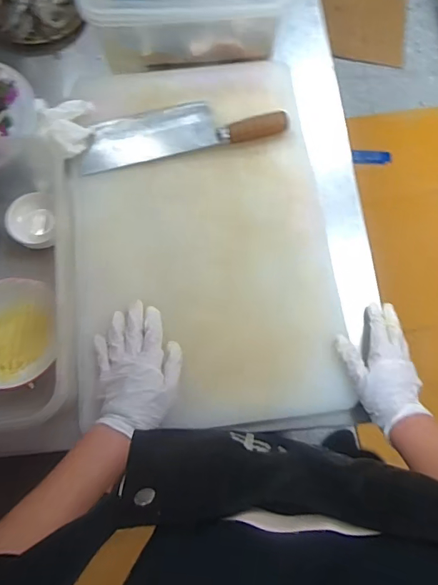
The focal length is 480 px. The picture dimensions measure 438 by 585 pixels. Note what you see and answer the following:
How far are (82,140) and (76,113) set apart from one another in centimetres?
4.7

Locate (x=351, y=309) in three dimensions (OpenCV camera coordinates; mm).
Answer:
(181, 23, 644)

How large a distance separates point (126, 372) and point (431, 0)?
1.99 m

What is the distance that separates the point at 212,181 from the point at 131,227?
13.2 centimetres

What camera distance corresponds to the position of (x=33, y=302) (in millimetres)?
601

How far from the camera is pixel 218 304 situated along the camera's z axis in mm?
627

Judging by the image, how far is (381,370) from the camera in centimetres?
56.5

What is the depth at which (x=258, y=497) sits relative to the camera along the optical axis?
0.28 meters

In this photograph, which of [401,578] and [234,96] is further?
[234,96]

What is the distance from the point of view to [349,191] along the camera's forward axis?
0.69 meters

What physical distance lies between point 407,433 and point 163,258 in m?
0.36

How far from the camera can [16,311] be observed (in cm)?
59.1

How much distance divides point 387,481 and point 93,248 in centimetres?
47.3

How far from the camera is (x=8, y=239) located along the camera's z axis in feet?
2.07

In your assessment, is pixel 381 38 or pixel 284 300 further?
pixel 381 38

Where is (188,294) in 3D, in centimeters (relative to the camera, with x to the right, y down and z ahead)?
(-4.0, 0.2, 63.0)

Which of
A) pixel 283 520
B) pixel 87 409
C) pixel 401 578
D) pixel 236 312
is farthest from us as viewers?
pixel 236 312

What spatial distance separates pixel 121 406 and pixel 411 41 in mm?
1867

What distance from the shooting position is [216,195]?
0.67m

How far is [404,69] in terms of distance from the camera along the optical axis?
5.803 feet

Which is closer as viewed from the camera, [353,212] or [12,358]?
[12,358]

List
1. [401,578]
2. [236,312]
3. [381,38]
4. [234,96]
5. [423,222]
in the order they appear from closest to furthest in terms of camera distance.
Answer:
[401,578] < [236,312] < [234,96] < [423,222] < [381,38]

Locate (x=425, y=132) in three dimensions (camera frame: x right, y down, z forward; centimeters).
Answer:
(68.8, -53.2, 156.4)
